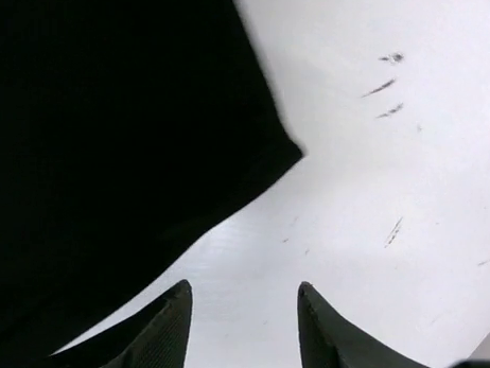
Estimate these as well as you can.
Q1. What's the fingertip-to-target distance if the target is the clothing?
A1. 7.3 cm.

